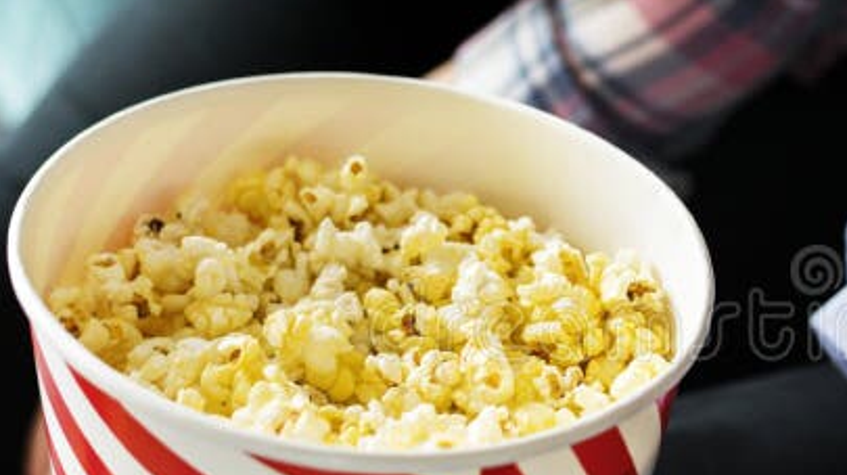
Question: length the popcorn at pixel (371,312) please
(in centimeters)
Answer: 18.6

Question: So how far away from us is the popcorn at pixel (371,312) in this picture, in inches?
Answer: 32.0

